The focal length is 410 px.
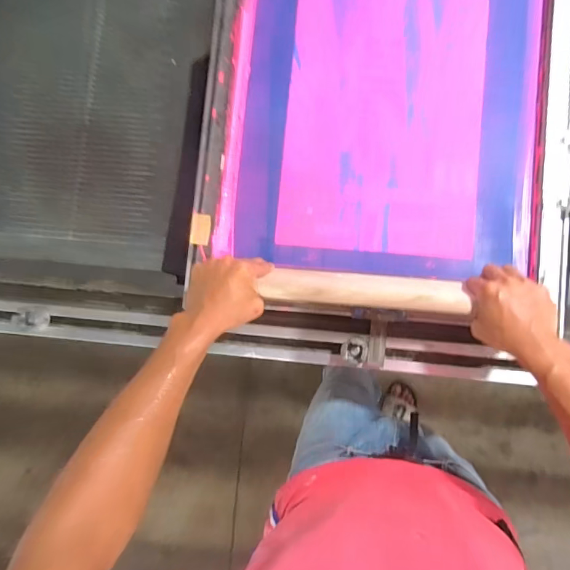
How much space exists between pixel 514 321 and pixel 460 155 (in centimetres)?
29.6

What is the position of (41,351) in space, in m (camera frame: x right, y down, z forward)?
(-0.929, 0.260, 1.820)

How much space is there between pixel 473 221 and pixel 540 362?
0.267 m

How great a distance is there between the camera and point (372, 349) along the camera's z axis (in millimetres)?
596

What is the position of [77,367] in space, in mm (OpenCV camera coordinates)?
(-749, 307, 1706)

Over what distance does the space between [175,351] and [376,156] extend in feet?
1.376

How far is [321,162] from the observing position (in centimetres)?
66.4

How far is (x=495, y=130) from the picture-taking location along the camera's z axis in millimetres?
592

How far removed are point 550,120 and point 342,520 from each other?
603 mm

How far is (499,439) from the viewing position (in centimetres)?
125.1

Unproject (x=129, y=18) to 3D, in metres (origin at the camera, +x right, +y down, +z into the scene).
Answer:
(-0.254, -0.460, 0.751)

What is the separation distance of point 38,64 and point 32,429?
136.9 centimetres

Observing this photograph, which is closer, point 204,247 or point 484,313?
point 484,313

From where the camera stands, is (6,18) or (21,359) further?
(21,359)

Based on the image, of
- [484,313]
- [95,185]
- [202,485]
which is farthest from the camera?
[202,485]

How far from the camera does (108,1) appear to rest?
2.484 ft

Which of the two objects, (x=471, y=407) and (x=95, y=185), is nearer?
(x=95, y=185)

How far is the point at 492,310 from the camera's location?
1.521 feet

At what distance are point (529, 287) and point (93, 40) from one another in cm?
80.6

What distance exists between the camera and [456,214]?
60.5 cm

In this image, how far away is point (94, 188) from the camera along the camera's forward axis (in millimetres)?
759

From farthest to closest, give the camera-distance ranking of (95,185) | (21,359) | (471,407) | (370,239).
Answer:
(21,359) → (471,407) → (95,185) → (370,239)

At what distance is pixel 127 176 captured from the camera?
75.6cm
